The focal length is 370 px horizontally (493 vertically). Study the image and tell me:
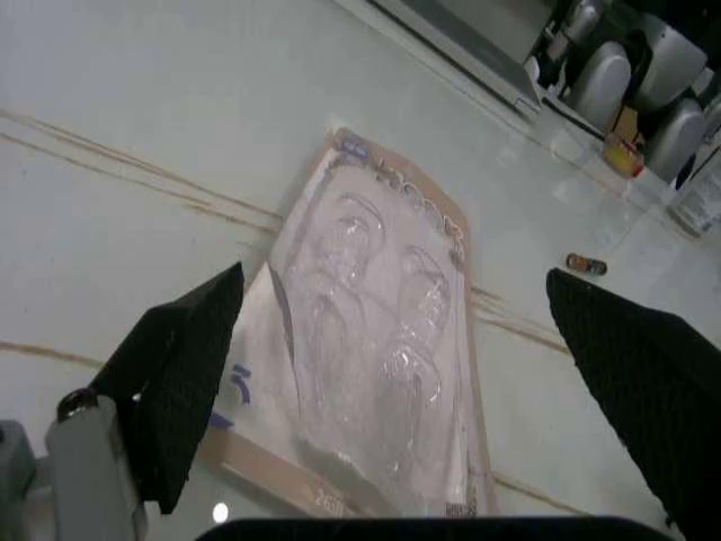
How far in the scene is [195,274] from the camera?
0.469ft

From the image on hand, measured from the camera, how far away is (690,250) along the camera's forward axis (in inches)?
19.58

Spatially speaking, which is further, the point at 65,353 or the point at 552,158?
the point at 552,158

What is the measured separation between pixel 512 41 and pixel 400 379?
235.5 cm

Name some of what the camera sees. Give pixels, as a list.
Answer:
- flat clear packet [372, 351]

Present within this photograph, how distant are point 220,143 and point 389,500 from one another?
155 millimetres

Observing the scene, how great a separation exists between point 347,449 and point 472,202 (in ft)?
0.67

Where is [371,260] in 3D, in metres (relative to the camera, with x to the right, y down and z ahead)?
(0.006, -0.004, 0.181)

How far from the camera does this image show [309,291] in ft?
0.50

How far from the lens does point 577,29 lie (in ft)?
2.58

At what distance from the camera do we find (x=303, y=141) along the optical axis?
0.23 meters

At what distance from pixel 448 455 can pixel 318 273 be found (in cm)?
7.7

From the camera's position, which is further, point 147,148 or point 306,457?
point 147,148

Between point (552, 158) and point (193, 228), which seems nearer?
point (193, 228)

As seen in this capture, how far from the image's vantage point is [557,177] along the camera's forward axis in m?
0.41

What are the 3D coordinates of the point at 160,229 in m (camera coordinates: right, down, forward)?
(-0.081, -0.013, 0.147)

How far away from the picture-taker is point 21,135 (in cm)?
14.3

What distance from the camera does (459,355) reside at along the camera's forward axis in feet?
0.57
